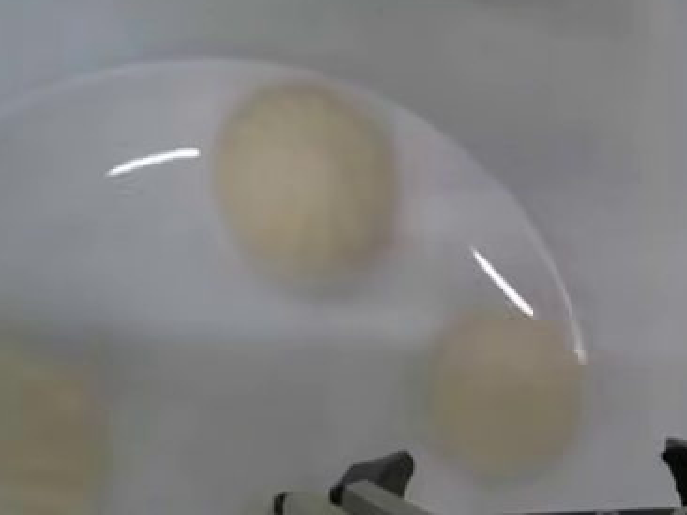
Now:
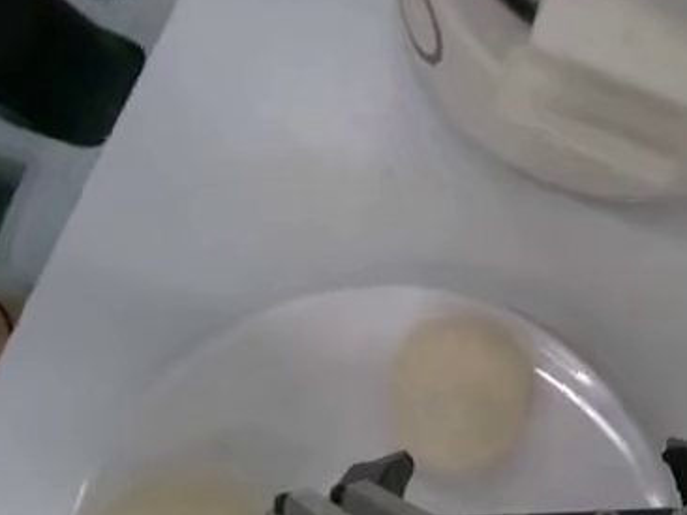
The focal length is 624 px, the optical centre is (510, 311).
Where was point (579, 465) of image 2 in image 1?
[461, 250]
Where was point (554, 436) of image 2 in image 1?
[429, 225]
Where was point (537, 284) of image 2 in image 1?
[368, 68]
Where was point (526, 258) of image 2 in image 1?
[348, 39]
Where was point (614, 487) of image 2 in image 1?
[502, 266]
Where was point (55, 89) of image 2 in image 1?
out of view
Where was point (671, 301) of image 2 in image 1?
[512, 76]
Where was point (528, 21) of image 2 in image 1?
out of view
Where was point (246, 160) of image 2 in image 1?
out of view
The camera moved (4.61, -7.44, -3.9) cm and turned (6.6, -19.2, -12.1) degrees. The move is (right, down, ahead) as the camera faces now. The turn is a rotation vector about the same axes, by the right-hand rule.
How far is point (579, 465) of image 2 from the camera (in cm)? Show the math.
In image 1: (461, 250)
Lens distortion: small
Without the rotation = (461, 250) rotated by (-6.6, 19.2, 12.1) degrees = (679, 335)
Shift in y = 335 - 465 = -130 px
Pixels from centre = 335 - 311 = 24 px
Depth = (focal length × move down - pixels from centre × move ahead) / shift = (624 × (-7.44) - 24 × (-3.9)) / (-130) = (-4642.56 - (-93.6)) / (-130) = -4548.96 / (-130) = 35.0 cm
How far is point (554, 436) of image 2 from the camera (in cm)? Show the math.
In image 1: (429, 225)
Lens distortion: small
Without the rotation = (429, 225) rotated by (-6.6, 19.2, 12.1) degrees = (651, 304)
Shift in y = 304 - 436 = -132 px
Pixels from centre = 304 - 311 = -7 px
Depth = (focal length × move down - pixels from centre × move ahead) / shift = (624 × (-7.44) - (-7) × (-3.9)) / (-132) = (-4642.56 - 27.3) / (-132) = -4669.86 / (-132) = 35.4 cm
